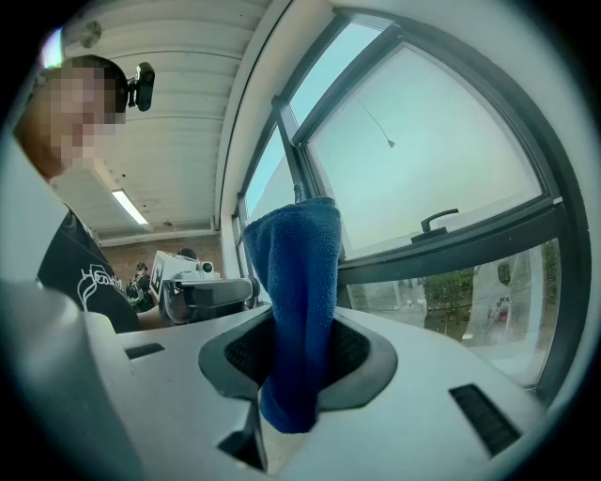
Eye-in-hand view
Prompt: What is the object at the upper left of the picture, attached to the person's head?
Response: A small black head-mounted device

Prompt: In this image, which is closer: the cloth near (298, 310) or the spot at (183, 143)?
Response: The cloth near (298, 310).

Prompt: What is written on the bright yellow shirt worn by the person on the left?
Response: The shirt worn by the person on the left is not yellow but black, and it bears white lettering.

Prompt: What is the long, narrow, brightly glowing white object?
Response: It is a light fixture mounted on the ceiling.

